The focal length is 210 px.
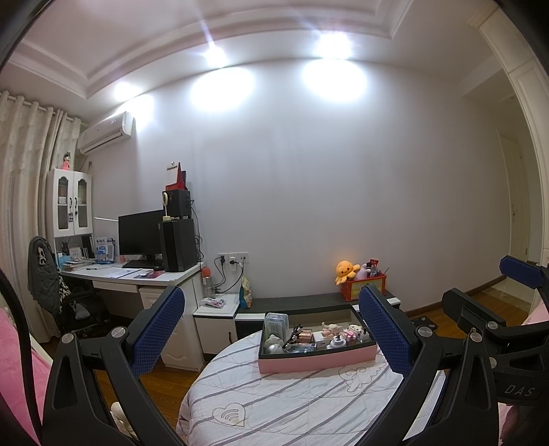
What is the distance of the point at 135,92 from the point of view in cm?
159.9

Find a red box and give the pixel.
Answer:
(359,284)

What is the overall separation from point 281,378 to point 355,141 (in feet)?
5.56

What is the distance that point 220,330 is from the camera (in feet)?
4.13

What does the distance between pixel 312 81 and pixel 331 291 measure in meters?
1.82

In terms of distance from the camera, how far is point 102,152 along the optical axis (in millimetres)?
1705

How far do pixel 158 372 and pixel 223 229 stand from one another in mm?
1239

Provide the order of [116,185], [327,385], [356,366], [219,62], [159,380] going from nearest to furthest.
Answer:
1. [327,385]
2. [356,366]
3. [159,380]
4. [219,62]
5. [116,185]

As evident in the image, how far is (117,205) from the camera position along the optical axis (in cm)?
170.1

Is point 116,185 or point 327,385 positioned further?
point 116,185

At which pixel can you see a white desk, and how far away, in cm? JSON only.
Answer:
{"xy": [123, 278], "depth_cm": 113.8}

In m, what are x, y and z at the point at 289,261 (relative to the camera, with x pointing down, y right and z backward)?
(0.275, 0.155, -1.596)

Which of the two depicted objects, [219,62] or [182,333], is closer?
[182,333]

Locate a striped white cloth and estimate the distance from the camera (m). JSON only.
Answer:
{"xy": [275, 405], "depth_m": 0.287}

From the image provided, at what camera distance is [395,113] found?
1497mm

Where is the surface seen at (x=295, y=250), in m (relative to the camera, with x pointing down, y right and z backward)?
(0.190, 0.201, -1.590)

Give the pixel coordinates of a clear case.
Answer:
(276, 323)

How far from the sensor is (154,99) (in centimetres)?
164.6

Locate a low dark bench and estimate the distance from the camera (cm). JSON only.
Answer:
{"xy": [309, 302], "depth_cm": 145.4}

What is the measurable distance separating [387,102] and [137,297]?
10.162 ft

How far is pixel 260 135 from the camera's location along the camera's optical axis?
5.201 ft

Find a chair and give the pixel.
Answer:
(51, 274)

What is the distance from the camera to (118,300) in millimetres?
1774
